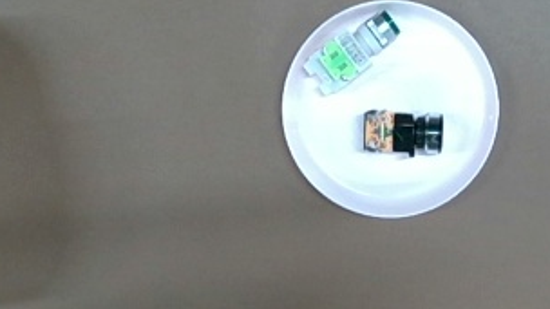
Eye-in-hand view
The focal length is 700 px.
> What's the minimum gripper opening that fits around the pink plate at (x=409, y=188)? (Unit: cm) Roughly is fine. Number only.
19
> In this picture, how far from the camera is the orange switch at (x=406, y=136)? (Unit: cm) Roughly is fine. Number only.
60
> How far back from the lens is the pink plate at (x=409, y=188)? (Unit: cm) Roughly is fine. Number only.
62
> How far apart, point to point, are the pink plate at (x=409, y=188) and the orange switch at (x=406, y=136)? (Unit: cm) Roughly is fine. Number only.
5
